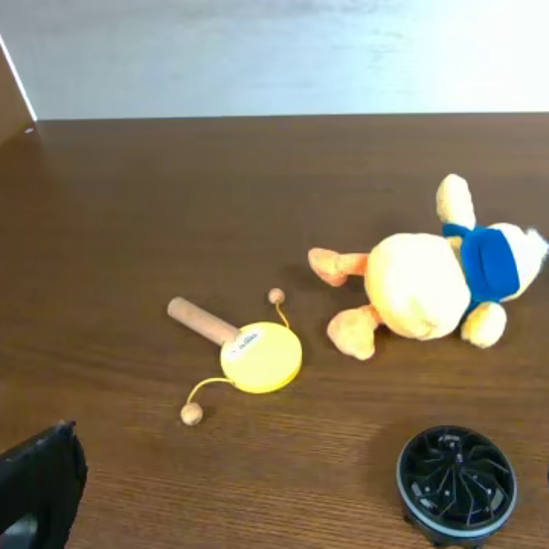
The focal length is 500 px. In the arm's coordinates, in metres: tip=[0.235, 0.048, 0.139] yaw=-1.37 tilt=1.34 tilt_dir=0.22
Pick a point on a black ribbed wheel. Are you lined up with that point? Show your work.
Black ribbed wheel: pixel (456, 475)
Going straight down, the gripper lands: below the picture
Offset right in the picture ≈ 0.051 m
Offset up in the picture ≈ 0.061 m
Picture right, in the arm's axes = (cos(yaw), sin(yaw)) = (cos(-1.37), sin(-1.37)) = (0.199, -0.980)
Picture up, in the arm's axes = (-sin(yaw), cos(yaw)) = (0.980, 0.199)
Move = offset right × picture right + offset up × picture up = 0.051 × (0.199, -0.980) + 0.061 × (0.980, 0.199) = (0.070, -0.038) m
New position = tip + move = (0.235, 0.048) + (0.070, -0.038) = (0.305, 0.010) m
Length of the move = √(0.070² + (-0.038)²) = 0.080 m
Lined up (within 0.02 m)? 0.080 ≥ 0.02, so no
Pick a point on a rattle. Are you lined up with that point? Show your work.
Rattle: pixel (263, 345)
Going straight down, the gripper lands: below the picture
Offset right in the picture ≈ -0.047 m
Offset up in the picture ≈ 0.160 m
Picture right, in the arm's axes = (cos(yaw), sin(yaw)) = (cos(-1.37), sin(-1.37)) = (0.199, -0.980)
Picture up, in the arm's axes = (-sin(yaw), cos(yaw)) = (0.980, 0.199)
Move = offset right × picture right + offset up × picture up = -0.047 × (0.199, -0.980) + 0.160 × (0.980, 0.199) = (0.147, 0.078) m
New position = tip + move = (0.235, 0.048) + (0.147, 0.078) = (0.382, 0.126) m
Length of the move = √(0.147² + 0.078²) = 0.166 m
Lined up (within 0.02 m)? 0.166 ≥ 0.02, so no
